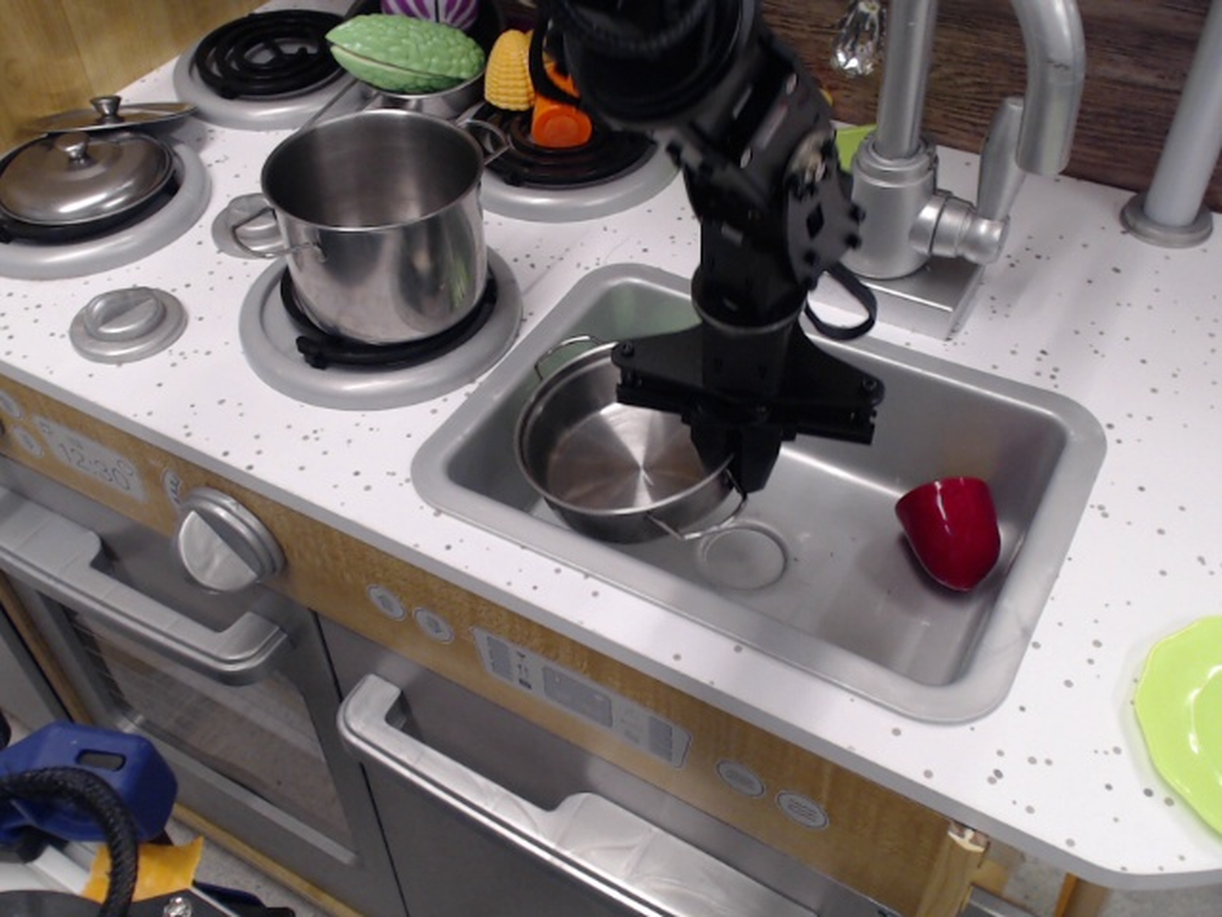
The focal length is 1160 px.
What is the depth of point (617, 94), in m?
0.274
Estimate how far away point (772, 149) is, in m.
0.322
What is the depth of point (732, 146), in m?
0.314
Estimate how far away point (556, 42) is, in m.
0.301
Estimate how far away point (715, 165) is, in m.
0.314
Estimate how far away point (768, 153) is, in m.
0.321
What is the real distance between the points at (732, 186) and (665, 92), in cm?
7.1
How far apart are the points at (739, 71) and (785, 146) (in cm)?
5.7
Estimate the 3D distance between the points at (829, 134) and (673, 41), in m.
0.097
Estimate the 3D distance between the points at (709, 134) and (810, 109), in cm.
3.9
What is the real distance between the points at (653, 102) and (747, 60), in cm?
2.4
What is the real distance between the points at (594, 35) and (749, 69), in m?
0.061
